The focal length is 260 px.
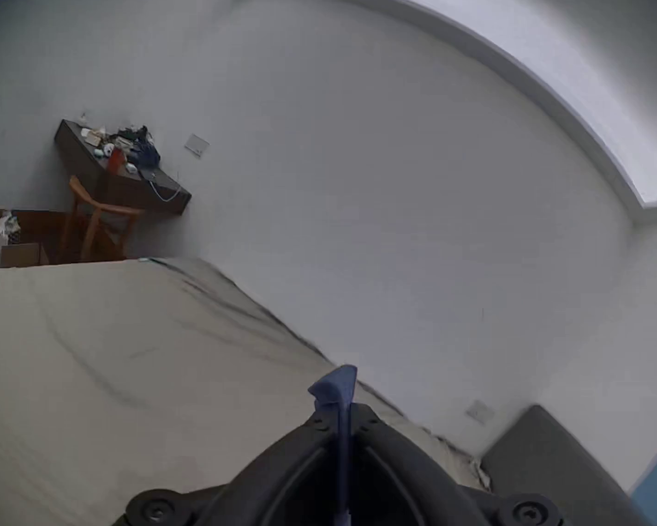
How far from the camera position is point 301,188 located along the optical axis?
1248mm

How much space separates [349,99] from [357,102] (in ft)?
0.157

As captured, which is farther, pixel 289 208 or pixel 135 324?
pixel 289 208

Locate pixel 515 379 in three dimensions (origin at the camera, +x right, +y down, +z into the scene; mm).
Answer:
(998, 601, 1066)

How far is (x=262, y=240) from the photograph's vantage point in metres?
1.285

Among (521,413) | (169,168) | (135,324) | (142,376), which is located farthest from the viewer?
(169,168)

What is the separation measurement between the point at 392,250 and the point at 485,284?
482 mm

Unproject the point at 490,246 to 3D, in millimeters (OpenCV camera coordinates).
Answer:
(768, -95, 1096)

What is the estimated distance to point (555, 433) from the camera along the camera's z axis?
73.7 cm

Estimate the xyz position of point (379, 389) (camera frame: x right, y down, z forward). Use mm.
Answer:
(254, 636, 1195)

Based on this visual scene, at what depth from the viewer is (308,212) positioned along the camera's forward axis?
4.079ft

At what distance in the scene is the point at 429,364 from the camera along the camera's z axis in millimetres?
1152

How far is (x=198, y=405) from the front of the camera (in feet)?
1.747

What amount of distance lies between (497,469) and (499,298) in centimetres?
93.8

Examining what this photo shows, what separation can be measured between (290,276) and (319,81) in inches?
41.96

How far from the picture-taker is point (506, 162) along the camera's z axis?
3.510ft

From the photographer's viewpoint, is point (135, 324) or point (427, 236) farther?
point (427, 236)

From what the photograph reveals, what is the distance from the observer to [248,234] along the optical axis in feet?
4.260

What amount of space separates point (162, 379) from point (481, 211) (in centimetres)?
138.6

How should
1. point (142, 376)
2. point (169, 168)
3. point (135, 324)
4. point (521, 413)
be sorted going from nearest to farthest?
point (142, 376)
point (135, 324)
point (521, 413)
point (169, 168)

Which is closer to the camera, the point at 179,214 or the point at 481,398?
the point at 481,398

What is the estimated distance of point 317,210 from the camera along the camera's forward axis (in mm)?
1236

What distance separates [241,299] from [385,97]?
48.99 inches
